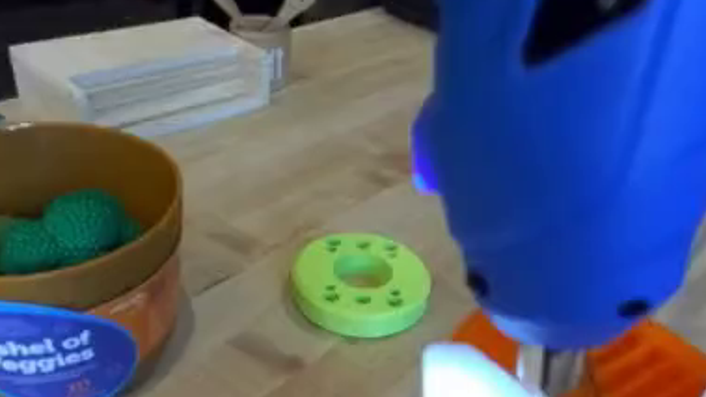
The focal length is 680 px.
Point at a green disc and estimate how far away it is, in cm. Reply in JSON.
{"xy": [358, 278], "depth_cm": 44.7}
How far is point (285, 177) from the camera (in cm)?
55.6
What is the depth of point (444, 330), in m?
0.43
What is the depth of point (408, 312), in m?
0.41
